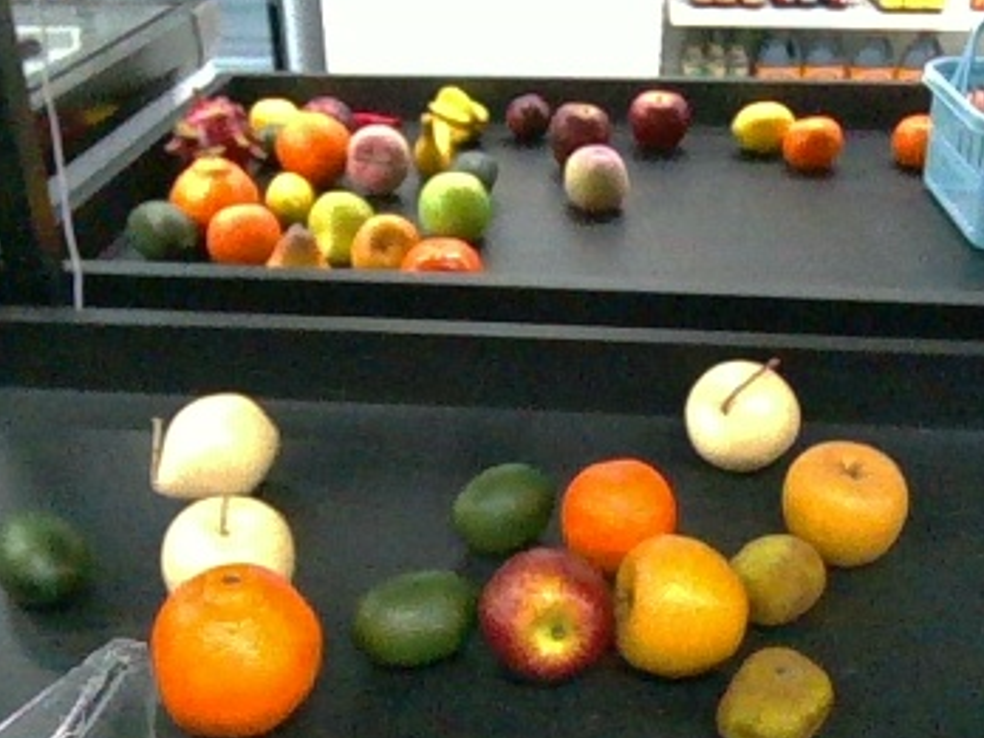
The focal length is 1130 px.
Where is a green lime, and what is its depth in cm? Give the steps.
Location: (414, 617)
Opposite edges: (354, 619), (473, 619)
Size in the image = 473 - 354 = 119 px
Actual size ~ 7.4 cm
Depth = focal length * actual size / size in the image = 1130 * 7.4 / 119 = 70.3 cm
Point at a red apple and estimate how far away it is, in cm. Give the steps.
Location: (547, 600)
Opposite edges: (510, 557), (586, 670)
Size in the image = sqrt((586 - 510)**2 + (670 - 557)**2) = 136 px
Actual size ~ 8.4 cm
Depth = focal length * actual size / size in the image = 1130 * 8.4 / 136 = 69.8 cm
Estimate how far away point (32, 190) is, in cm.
105.8
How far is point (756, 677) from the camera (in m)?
0.651
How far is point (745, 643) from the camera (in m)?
0.726
